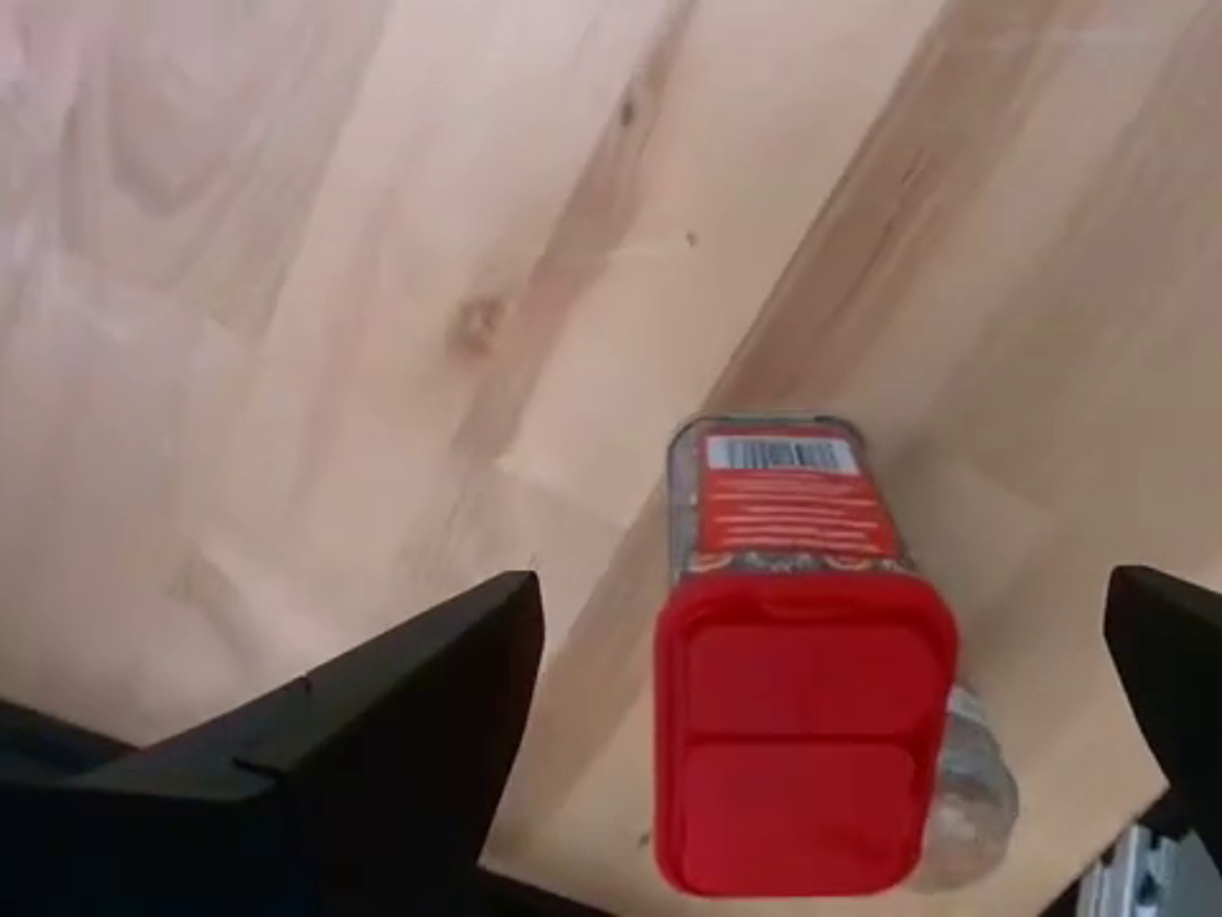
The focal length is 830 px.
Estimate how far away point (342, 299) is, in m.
0.180
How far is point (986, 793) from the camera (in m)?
0.174
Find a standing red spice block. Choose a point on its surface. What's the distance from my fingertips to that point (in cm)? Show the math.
Where the fingertips would meet: at (814, 611), depth ≈ 11.0 cm
Standing red spice block: at (803, 701), depth ≈ 12.7 cm
Ahead = object depth - fingertip depth = 12.7 - 11.0 = 1.7 cm
Right of the fingertips ≈ 0.0 cm
Down from the fingertips ≈ 1.7 cm
Distance = √(ahead² + right² + down²) = √(1.7² + 0.0² + 1.7²) = 2.4 cm
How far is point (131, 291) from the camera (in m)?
0.177
